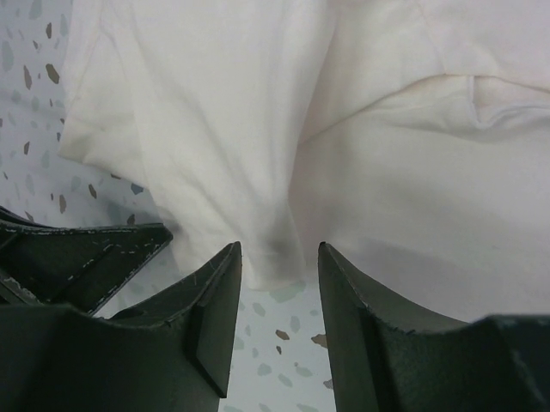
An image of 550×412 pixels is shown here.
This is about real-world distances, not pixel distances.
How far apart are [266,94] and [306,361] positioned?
165 mm

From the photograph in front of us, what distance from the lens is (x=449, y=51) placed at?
0.466ft

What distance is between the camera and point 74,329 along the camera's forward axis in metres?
0.04

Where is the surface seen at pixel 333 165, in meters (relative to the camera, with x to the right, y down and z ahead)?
(0.028, -0.024, 0.180)

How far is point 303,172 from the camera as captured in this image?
189mm

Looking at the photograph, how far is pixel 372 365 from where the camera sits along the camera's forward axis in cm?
6.2

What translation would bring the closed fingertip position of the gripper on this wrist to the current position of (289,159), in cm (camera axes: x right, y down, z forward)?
(0.5, -4.2, 0.8)

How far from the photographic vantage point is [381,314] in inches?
2.85

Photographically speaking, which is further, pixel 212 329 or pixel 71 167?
pixel 71 167

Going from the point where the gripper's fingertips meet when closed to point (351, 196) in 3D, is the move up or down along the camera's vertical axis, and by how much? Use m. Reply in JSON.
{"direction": "up", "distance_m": 0.025}

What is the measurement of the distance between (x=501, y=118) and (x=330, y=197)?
8.6 cm

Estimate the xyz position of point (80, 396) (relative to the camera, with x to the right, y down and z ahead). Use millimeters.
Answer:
(-23, 21, 38)

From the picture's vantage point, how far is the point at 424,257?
16.6 cm

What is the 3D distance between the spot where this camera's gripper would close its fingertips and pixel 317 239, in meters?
0.05

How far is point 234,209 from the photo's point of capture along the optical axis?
0.631 ft

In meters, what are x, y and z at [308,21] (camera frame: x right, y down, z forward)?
(0.011, -0.076, 0.135)

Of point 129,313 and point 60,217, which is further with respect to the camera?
point 60,217

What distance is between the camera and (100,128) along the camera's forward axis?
26.6 cm

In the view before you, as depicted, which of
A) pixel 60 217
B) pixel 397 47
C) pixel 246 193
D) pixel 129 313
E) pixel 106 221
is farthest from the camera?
pixel 60 217

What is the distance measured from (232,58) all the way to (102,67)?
0.14 meters

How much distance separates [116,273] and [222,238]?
0.07m

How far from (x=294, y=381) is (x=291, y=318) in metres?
0.05

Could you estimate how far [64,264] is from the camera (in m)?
0.20

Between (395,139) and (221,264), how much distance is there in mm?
103

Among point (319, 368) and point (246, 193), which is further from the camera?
point (319, 368)

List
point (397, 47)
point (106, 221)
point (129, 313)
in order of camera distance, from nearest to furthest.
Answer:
point (129, 313), point (397, 47), point (106, 221)

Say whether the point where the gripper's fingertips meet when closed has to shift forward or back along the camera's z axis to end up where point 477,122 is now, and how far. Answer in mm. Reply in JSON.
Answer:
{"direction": "back", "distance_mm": 20}
